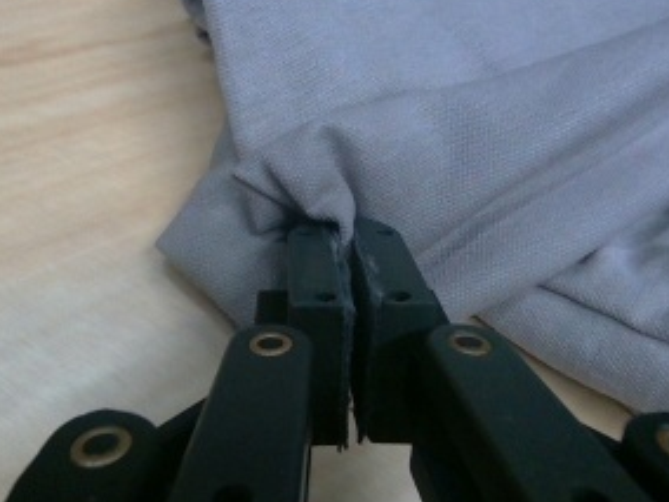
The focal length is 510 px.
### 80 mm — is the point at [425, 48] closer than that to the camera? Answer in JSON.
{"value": false}

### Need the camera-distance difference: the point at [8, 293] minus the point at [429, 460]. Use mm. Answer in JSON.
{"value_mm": 30}

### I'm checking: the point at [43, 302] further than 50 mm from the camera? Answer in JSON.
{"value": true}

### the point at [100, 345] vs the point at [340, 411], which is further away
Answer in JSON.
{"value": "point at [100, 345]"}

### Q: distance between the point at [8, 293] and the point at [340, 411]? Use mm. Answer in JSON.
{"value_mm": 77}

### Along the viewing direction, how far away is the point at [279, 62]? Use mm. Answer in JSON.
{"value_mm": 103}

